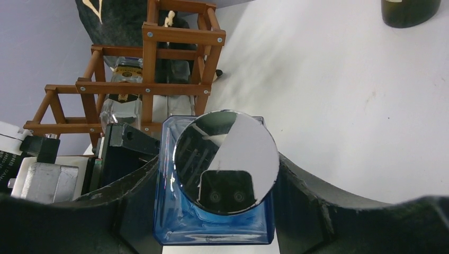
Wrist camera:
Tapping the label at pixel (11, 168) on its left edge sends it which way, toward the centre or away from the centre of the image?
Toward the centre
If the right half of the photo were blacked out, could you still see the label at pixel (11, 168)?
Yes
